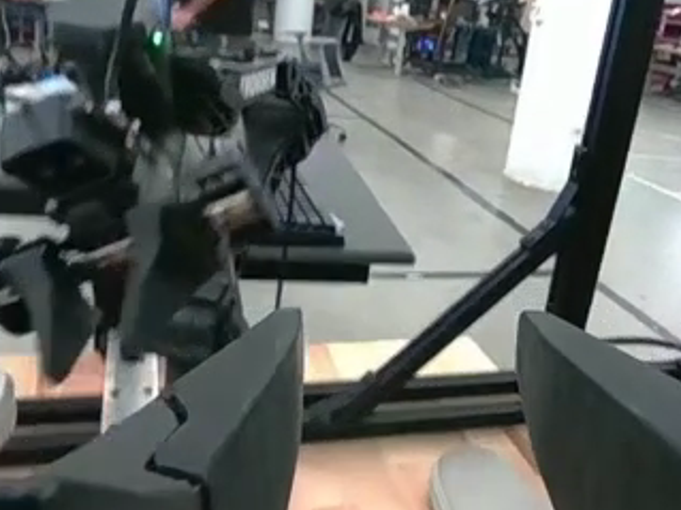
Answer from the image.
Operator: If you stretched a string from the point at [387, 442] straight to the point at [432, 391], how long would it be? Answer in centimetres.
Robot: Around 8.9 centimetres.
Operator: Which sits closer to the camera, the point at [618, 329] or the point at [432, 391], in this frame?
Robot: The point at [432, 391].
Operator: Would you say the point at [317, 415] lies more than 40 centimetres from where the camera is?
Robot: Yes.
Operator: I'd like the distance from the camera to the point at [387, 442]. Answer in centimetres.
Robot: Around 68.3 centimetres.
